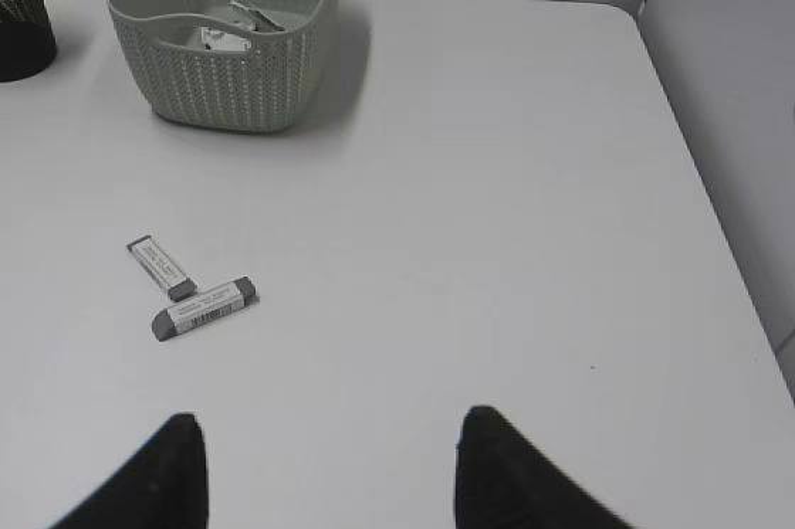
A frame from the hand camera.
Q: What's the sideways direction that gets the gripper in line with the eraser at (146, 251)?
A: left
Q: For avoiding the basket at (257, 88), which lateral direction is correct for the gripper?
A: right
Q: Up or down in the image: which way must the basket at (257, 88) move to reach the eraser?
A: down
